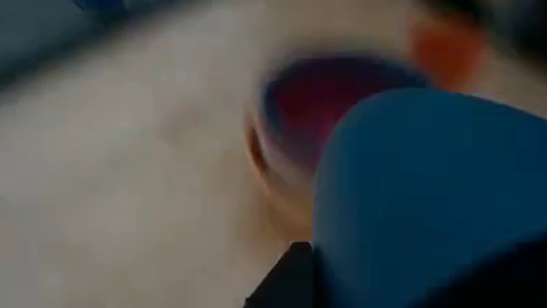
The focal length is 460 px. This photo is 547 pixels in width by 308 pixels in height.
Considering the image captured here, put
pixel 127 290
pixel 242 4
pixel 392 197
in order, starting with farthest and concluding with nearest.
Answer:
1. pixel 242 4
2. pixel 127 290
3. pixel 392 197

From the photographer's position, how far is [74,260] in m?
0.272

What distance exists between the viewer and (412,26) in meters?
0.352

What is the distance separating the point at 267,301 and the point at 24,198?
10.14 inches

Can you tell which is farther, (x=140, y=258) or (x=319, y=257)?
(x=140, y=258)

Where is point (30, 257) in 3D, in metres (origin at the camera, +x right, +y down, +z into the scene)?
(-0.145, 0.062, 0.270)

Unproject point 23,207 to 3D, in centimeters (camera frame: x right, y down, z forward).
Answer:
(-15.3, 3.3, 27.9)

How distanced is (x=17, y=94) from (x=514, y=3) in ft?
1.219

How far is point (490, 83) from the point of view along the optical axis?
13.50 inches

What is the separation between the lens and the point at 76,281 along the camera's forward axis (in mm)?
268

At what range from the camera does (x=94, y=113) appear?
30.3 cm

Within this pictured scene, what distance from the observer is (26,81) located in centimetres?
30.5

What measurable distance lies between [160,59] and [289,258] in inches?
10.15

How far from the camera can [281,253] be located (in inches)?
11.34

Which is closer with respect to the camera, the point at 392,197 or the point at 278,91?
the point at 392,197

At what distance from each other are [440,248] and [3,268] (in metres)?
0.277

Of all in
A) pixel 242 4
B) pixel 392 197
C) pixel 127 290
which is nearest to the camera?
pixel 392 197

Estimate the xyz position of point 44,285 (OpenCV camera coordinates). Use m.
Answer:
(-0.135, 0.078, 0.265)

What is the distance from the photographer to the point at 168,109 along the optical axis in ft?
1.017

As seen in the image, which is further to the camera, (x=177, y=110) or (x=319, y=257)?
(x=177, y=110)

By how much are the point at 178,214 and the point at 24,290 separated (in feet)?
0.325

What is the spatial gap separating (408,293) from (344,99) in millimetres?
258

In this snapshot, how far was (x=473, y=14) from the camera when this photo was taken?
36.1 centimetres
